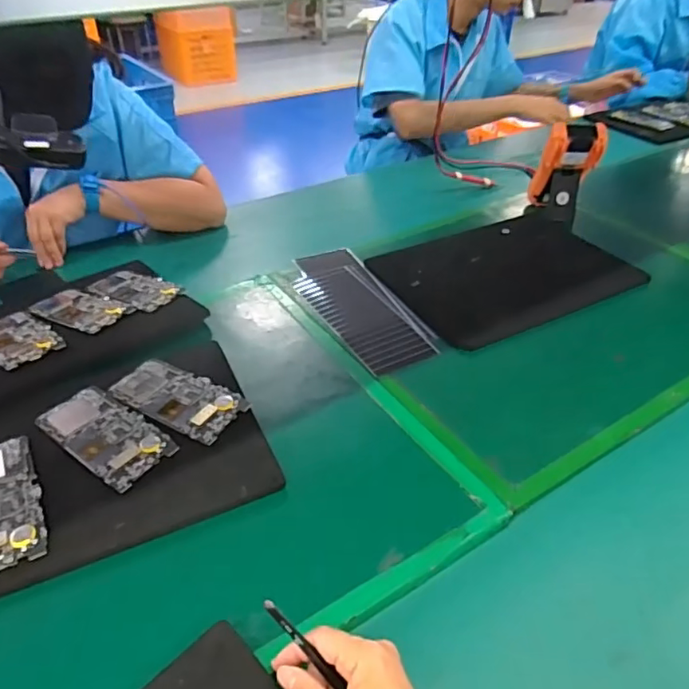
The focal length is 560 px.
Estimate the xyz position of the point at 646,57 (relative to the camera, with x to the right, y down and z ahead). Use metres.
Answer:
(0.885, -0.841, 1.637)

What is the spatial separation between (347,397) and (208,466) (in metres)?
0.172

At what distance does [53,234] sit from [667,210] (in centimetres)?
133.4

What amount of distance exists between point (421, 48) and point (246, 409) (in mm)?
1113

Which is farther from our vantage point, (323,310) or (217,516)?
(323,310)

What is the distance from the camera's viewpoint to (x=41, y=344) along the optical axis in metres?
0.675

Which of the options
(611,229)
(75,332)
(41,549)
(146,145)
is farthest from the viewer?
(611,229)

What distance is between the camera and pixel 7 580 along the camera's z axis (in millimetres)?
453

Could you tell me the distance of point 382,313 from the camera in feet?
2.499

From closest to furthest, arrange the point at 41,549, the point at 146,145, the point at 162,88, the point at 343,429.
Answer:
the point at 41,549 < the point at 343,429 < the point at 146,145 < the point at 162,88

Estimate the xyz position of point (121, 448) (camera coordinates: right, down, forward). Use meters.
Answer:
(-0.221, 0.103, 0.555)

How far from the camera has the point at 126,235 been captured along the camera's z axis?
0.992m

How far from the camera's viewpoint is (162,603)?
0.439 m

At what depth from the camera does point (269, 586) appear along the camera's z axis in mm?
465

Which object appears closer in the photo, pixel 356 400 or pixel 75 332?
pixel 356 400

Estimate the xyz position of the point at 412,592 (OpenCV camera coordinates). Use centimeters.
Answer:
(5.7, 20.9, 46.9)

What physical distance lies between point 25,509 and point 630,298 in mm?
769

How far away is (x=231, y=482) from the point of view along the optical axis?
0.531 meters

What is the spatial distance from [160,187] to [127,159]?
0.069 metres

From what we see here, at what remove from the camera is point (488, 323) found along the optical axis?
0.733 meters

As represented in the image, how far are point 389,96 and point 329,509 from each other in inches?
45.91

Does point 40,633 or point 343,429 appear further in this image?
point 343,429

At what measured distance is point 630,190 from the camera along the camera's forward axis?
1383mm
